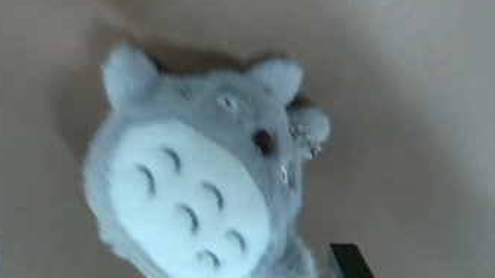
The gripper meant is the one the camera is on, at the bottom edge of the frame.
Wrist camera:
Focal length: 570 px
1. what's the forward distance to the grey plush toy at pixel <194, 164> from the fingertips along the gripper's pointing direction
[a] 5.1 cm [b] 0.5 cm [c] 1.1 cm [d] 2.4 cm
a
